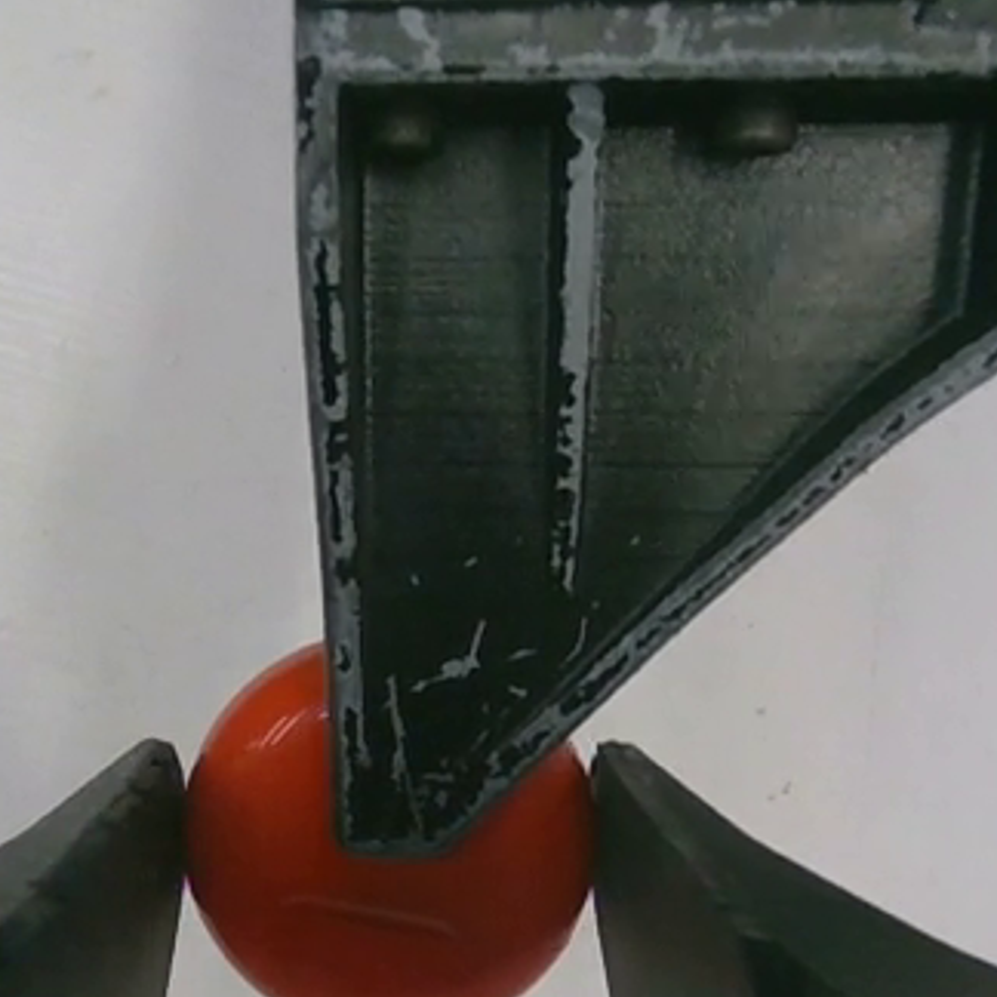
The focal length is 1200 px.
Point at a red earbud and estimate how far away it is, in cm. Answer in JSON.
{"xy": [392, 921], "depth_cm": 13.4}
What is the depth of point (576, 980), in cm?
37.3
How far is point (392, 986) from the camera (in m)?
0.136
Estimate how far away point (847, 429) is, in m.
0.108
